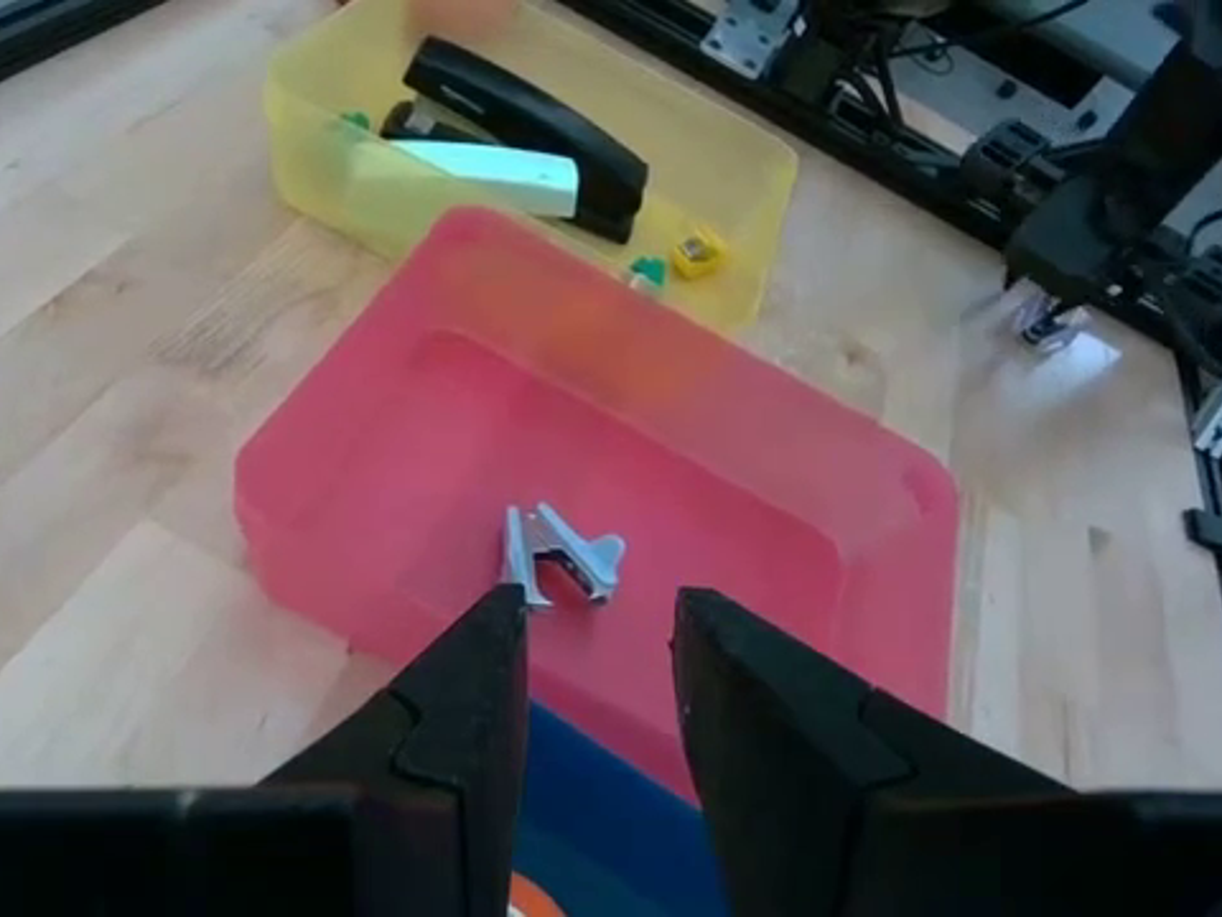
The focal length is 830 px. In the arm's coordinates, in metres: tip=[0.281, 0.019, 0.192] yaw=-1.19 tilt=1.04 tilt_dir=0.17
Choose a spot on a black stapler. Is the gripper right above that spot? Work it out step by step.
Black stapler: at (451, 77)
Spot straight below the gripper: (340, 893)
Gap right in the picture ≈ -0.005 m (measured in the arm's xy plane; from this camera angle, the point appears right of the landing spot)
Gap up in the picture ≈ 0.379 m
Picture right, in the arm's axes = (cos(yaw), sin(yaw)) = (cos(-1.19), sin(-1.19)) = (0.372, -0.928)
Picture up, in the arm's axes = (-sin(yaw), cos(yaw)) = (0.928, 0.372)
Move = gap right * picture right + gap up * picture up = -0.005 * (0.372, -0.928) + 0.379 * (0.928, 0.372) = (0.350, 0.146) m
Target = tip + move = (0.281, 0.019) + (0.350, 0.146) = (0.631, 0.165) m
Distance to move = sqrt(0.350^2 + 0.146^2) = 0.379 m
Lined up (within 0.02 m)? 0.379 >= 0.02, so no
